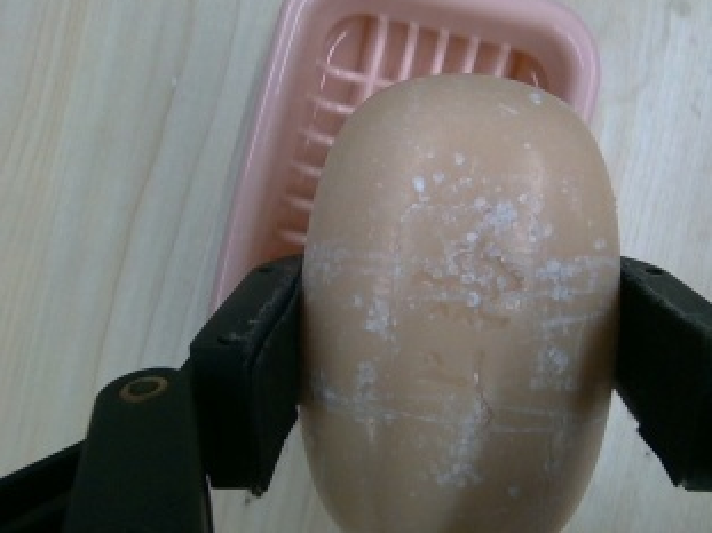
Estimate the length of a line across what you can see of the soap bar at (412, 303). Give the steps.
Real span ~ 5.1 cm
Edges: (302, 302), (616, 307)
Span in the image = sqrt((616 - 302)**2 + (307 - 302)**2) = 314 px
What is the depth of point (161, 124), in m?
0.158
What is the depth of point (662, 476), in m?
0.159
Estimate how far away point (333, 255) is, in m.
0.077
